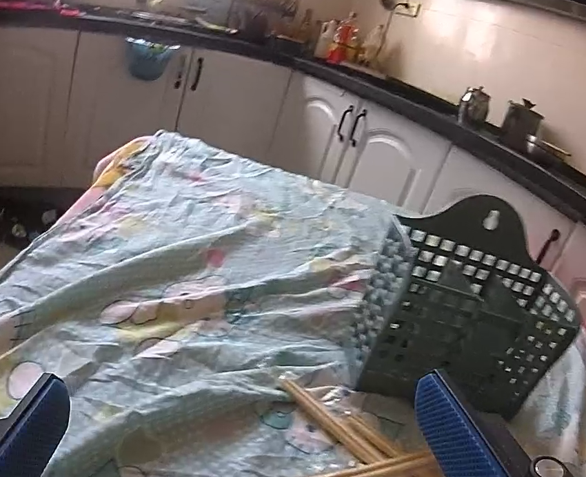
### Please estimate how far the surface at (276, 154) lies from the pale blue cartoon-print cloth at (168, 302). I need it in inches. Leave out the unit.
56.5

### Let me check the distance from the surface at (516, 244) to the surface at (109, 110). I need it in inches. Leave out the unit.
54.2

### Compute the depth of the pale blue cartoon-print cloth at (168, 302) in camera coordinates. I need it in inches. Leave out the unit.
12.8

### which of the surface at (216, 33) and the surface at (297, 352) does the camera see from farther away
surface at (216, 33)

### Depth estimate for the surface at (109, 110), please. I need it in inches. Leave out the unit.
52.8

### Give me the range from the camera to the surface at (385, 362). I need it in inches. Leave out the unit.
11.8

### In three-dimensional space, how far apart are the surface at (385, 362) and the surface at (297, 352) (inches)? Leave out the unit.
2.8

